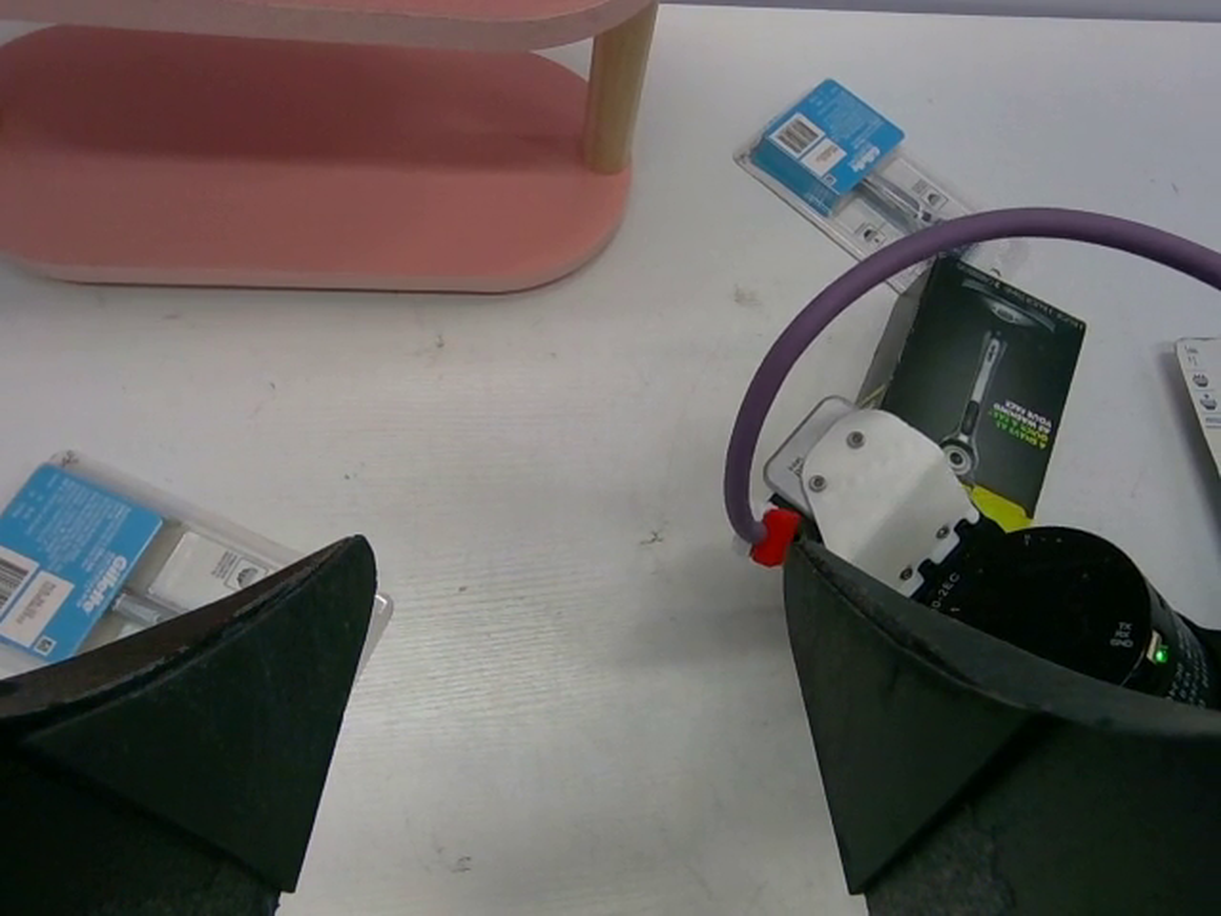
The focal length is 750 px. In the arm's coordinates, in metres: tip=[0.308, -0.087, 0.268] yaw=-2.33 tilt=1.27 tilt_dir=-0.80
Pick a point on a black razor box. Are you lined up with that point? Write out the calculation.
Black razor box: pixel (983, 382)
Where the gripper would land, going straight down: (533, 685)
Error right in the image: about 0.238 m
Error up in the image: about 0.163 m
Image right, in the arm's axes = (cos(yaw), sin(yaw)) = (cos(-2.33), sin(-2.33)) = (-0.688, -0.725)
Image up, in the arm's axes = (-sin(yaw), cos(yaw)) = (0.725, -0.688)
Move = error right * image right + error up * image up = 0.238 * (-0.688, -0.725) + 0.163 * (0.725, -0.688) = (-0.046, -0.285) m
New position = tip + move = (0.308, -0.087) + (-0.046, -0.285) = (0.262, -0.372) m
Length of the move = sqrt((-0.046)^2 + (-0.285)^2) = 0.289 m
Lined up (within 0.02 m)? 0.289 >= 0.02, so no
